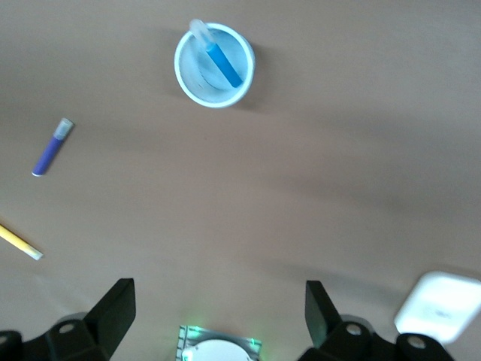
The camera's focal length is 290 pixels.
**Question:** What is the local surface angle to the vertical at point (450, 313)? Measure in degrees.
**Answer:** 89

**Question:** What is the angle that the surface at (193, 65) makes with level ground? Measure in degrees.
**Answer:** 87

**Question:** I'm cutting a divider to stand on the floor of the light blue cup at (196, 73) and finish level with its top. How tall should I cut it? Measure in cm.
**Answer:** 8.8

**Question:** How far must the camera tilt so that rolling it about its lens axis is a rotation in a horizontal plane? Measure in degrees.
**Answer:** 26

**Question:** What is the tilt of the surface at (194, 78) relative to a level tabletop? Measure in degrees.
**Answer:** 88

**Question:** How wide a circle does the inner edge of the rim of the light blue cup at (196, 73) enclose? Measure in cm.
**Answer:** 8.3

